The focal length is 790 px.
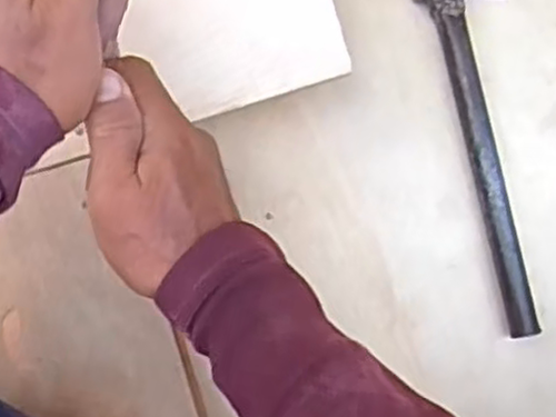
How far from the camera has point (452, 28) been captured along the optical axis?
1.807 feet

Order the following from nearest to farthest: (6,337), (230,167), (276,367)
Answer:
(276,367) < (6,337) < (230,167)

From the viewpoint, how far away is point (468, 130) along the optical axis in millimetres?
548

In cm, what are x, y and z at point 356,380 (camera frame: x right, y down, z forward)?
(3.3, 7.1, 32.1)

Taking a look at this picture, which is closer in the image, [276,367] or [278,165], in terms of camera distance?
[276,367]

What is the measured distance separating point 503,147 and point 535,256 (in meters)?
0.08

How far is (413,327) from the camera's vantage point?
550 millimetres

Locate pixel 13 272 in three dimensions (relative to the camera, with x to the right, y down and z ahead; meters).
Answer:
(-0.156, 0.039, 0.476)

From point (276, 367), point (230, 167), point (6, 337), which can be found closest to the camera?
point (276, 367)

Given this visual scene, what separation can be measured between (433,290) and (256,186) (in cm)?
14.5

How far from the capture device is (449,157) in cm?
55.2

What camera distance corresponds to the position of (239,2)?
483mm

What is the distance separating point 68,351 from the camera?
1.540 ft

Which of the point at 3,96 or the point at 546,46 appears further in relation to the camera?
the point at 546,46

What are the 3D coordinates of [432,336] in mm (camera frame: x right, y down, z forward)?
(110, 91, 550)

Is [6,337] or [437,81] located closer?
[6,337]

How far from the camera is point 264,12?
484 millimetres

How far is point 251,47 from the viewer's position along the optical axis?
48.2 cm

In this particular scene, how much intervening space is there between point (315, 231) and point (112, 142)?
0.748 feet

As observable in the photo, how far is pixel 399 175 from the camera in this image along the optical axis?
55.2 cm

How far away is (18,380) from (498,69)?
0.39 meters

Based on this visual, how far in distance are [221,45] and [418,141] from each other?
0.16 metres

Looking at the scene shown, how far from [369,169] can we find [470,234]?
0.09m
